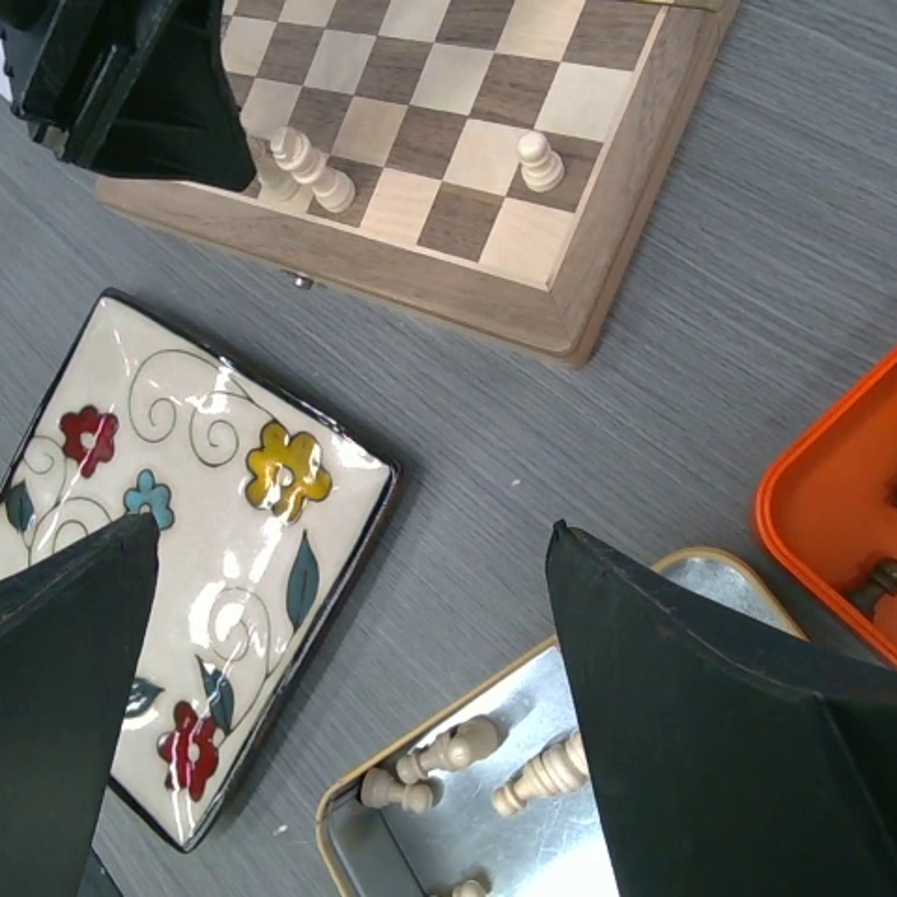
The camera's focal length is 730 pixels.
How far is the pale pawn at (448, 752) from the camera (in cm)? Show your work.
True span ≈ 4.4 cm
Edge pixels: (399, 778), (496, 729)
Span in the image = √((496 - 399)² + (778 - 729)²) = 109 px
Depth = focal length × true span / span in the image = 730 × 4.4 / 109 = 29.5 cm
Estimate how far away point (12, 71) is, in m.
0.237
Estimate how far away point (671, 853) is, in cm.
9.1
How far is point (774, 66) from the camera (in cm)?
28.9
